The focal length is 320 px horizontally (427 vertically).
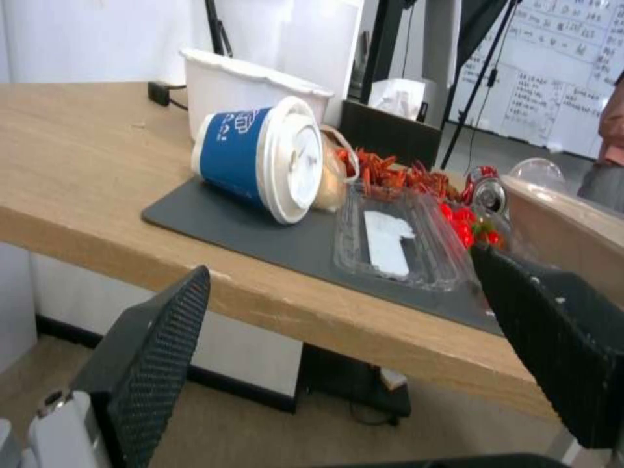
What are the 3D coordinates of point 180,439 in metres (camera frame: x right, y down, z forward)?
(-0.384, 0.431, 0.907)

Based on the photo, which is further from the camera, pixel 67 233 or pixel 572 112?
pixel 572 112

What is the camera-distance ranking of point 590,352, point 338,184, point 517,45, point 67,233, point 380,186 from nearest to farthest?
point 590,352 → point 67,233 → point 338,184 → point 380,186 → point 517,45

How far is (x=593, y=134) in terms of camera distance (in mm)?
2344

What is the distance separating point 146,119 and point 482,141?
2.81 meters

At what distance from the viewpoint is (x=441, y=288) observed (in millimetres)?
234

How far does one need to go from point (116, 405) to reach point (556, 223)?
34.7 centimetres

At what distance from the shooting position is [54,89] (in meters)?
0.49

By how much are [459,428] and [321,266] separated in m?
1.21

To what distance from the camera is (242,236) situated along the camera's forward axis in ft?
0.84

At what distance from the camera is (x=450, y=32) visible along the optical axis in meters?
1.17

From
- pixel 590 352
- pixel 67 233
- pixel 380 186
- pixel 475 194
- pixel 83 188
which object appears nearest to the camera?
pixel 590 352

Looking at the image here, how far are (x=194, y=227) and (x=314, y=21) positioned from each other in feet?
1.93

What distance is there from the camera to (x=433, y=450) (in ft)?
3.58

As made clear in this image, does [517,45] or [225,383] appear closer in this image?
[225,383]

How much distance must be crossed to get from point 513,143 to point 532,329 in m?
3.10

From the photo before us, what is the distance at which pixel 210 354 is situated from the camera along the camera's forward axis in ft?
3.38

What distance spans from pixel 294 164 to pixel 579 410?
0.22 meters

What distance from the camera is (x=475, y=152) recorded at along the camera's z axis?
2699 mm

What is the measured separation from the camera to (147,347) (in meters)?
0.08

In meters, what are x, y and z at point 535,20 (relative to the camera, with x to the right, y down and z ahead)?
(1.537, -1.145, 2.160)

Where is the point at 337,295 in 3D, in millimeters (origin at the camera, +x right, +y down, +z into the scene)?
(18, 30, 226)

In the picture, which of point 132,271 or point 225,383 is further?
point 225,383
